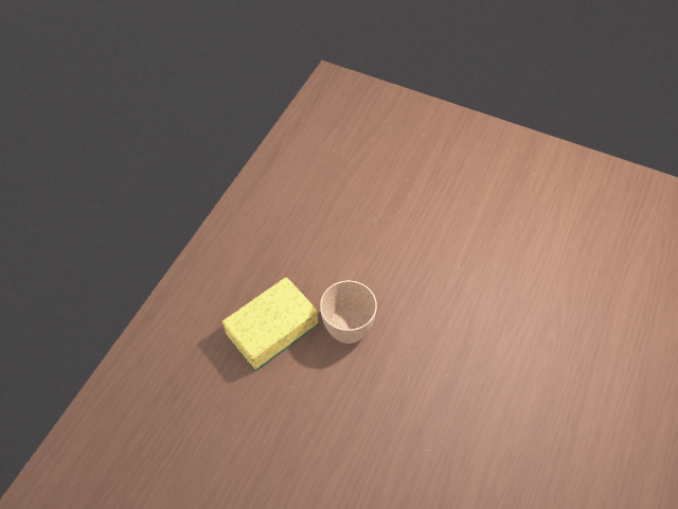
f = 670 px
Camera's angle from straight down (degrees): 33
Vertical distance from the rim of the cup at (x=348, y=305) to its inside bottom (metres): 0.052
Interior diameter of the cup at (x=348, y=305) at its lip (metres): 0.065
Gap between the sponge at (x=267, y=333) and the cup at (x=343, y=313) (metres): 0.006
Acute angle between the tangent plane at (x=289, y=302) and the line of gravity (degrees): 90
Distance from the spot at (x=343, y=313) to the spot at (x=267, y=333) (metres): 0.107
